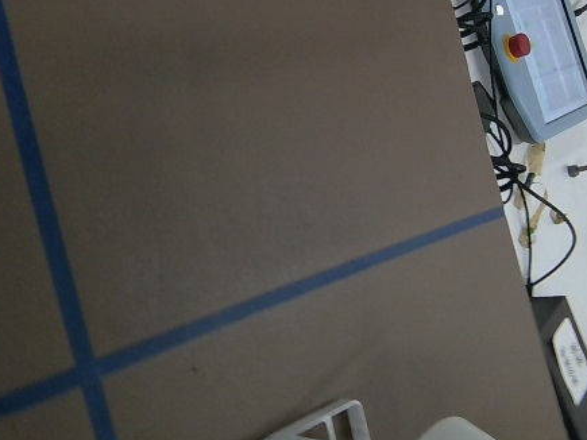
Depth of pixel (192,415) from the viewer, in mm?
358 mm
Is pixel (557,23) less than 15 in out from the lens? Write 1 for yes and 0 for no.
0
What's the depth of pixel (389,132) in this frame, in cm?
48.8 cm
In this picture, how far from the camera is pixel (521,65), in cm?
76.2 cm
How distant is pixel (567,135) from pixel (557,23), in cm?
16.0 cm
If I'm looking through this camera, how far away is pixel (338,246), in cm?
44.0 cm
